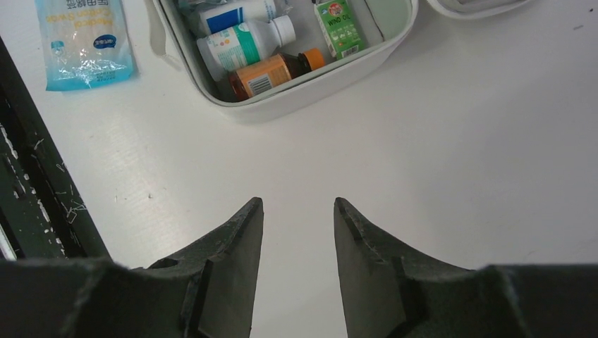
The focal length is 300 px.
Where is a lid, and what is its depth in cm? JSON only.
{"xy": [283, 24], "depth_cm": 31.7}
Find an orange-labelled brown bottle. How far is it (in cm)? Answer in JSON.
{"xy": [275, 70], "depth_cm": 30.4}
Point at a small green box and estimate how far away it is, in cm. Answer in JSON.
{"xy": [339, 48], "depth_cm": 33.2}
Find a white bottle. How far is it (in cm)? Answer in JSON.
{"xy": [243, 45], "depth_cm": 30.5}
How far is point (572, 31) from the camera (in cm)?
37.6
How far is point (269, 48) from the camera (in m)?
0.317
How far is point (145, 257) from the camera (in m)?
0.342
